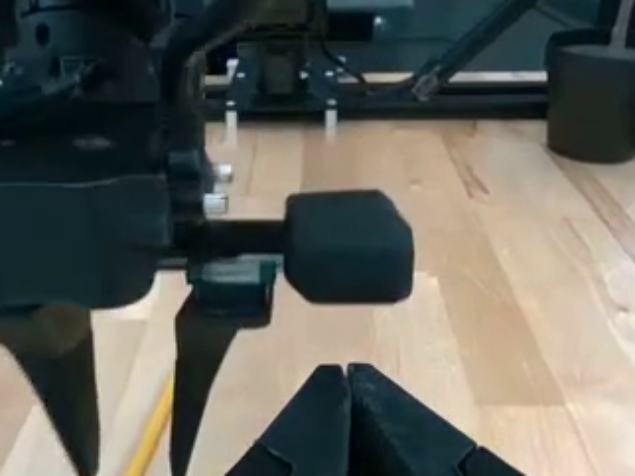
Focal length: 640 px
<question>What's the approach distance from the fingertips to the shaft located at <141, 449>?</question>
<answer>0.17 meters</answer>
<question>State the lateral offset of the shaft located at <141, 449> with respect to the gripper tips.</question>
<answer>Left: 0.08 meters</answer>
